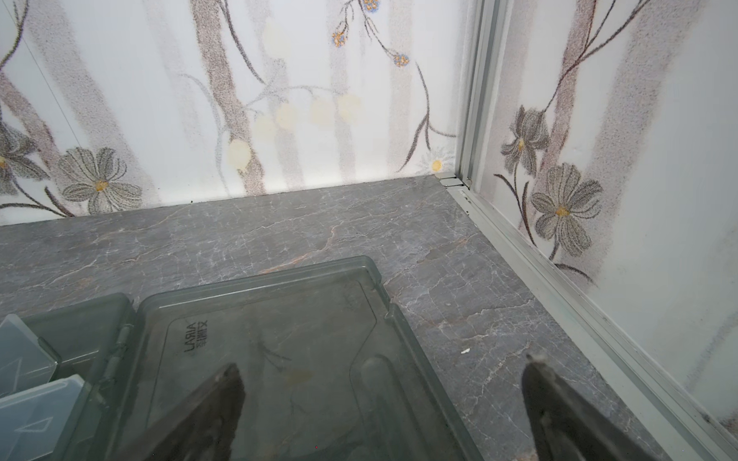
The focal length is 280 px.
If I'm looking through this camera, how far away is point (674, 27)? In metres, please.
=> 0.208m.
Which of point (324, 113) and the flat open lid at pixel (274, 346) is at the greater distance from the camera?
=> Point (324, 113).
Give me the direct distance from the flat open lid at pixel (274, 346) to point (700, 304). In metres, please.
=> 0.348m.
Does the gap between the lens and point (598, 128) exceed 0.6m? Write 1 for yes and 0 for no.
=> 0
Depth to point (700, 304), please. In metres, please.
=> 0.221m.
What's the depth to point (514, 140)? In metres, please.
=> 0.401m.
